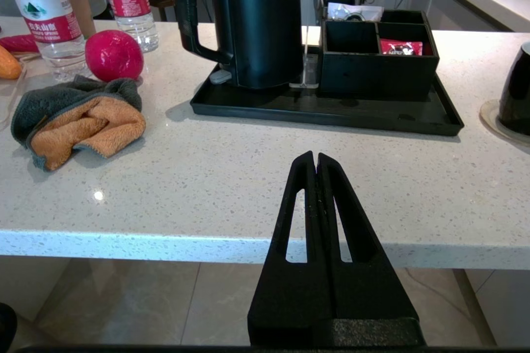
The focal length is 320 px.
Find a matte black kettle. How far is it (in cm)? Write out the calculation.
Pixel: (258, 53)
Opposite edges: (182, 44), (301, 44)
Apparent size = 301 − 182 = 119 px
True size ≈ 16.6 cm
Distance = focal length × true size / apparent size = 320 × 16.6 / 119 = 44.6 cm
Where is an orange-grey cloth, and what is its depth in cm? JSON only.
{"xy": [79, 114], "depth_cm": 38.5}
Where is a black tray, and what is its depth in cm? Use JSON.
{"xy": [426, 115], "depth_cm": 44.5}
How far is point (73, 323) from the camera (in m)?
1.092
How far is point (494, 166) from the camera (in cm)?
37.1
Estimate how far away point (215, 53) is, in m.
0.442
